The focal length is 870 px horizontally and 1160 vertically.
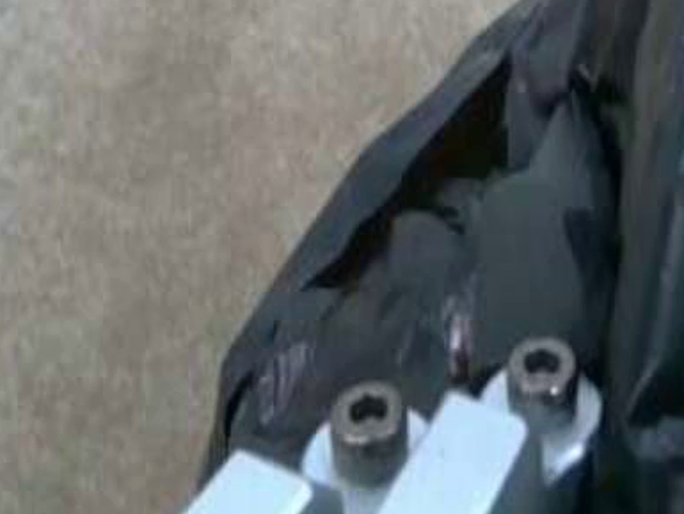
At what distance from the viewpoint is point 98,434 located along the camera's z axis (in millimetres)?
567

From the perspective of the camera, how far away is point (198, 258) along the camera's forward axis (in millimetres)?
621

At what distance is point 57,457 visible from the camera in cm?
55.9

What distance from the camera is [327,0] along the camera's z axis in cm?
72.6

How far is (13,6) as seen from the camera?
678 millimetres

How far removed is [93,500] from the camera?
21.75 inches

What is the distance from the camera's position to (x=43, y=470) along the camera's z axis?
21.88 inches

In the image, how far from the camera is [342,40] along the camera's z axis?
2.341ft

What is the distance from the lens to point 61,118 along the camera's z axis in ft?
2.127
